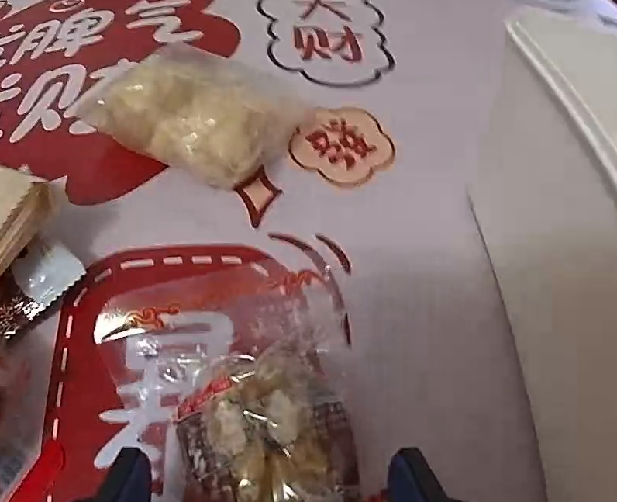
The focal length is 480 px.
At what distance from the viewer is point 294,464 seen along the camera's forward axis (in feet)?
0.348

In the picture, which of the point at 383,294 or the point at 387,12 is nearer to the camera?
the point at 383,294

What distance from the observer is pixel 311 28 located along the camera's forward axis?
11.05 inches

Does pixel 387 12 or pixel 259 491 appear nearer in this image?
pixel 259 491

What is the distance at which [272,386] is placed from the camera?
4.71 inches

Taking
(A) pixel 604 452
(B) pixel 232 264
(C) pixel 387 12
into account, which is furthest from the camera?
(C) pixel 387 12

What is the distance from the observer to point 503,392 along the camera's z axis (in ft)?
0.477

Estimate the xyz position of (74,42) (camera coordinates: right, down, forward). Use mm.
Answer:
(-152, -148, 272)

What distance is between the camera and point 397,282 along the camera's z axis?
0.168 m

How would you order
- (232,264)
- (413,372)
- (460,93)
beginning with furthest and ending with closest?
1. (460,93)
2. (232,264)
3. (413,372)

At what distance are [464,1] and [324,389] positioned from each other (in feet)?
1.139

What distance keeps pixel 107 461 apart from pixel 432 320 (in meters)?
0.117

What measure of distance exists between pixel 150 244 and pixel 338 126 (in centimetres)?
10.3

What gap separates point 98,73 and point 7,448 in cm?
21.0

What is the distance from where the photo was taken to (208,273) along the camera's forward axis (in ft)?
0.543

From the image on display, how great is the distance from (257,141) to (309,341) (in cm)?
8.1

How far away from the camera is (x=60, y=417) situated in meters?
0.130

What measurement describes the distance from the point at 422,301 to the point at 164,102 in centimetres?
12.7

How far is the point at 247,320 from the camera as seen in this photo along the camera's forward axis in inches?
6.11

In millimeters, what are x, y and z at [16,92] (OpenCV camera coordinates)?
(-171, -104, 238)

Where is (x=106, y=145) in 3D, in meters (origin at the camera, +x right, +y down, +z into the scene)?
(-0.093, -0.053, 0.206)

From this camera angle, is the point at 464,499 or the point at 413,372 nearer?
the point at 464,499

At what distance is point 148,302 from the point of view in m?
0.157
